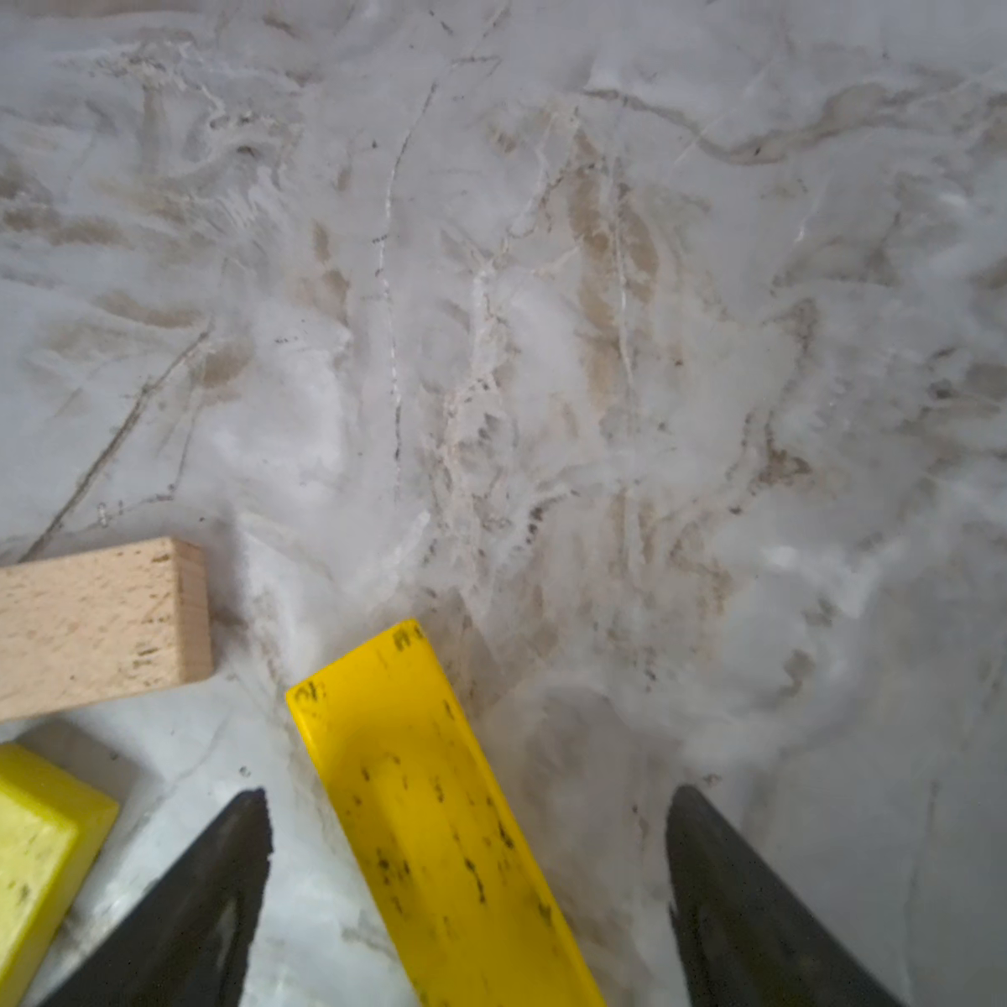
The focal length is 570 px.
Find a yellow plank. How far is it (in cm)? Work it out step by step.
Location: (398, 714)
Edges: (366, 881), (510, 811)
Size in the image = √((510 - 366)² + (881 - 811)²) = 160 px
Actual size ≈ 3.0 cm
Distance from the camera = focal length × actual size / size in the image = 570 × 3.0 / 160 = 10.7 cm
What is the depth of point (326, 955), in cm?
11.7
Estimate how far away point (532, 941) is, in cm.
10.4
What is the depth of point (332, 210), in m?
0.15
